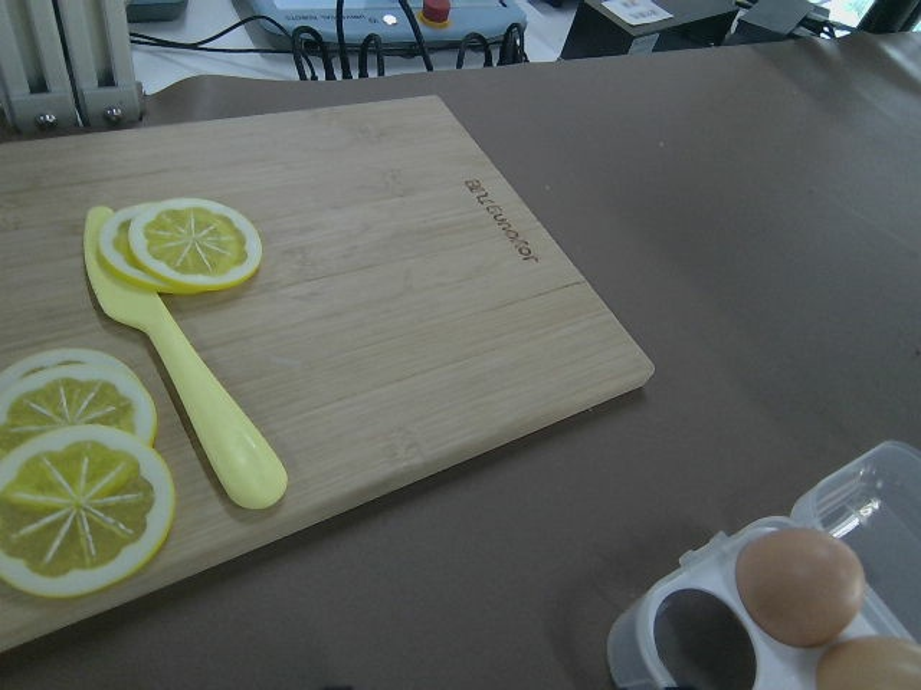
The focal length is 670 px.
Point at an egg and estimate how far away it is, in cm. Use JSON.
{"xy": [800, 585], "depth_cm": 24.6}
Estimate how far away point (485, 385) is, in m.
0.310
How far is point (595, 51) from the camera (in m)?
0.750
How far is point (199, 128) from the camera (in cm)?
36.6
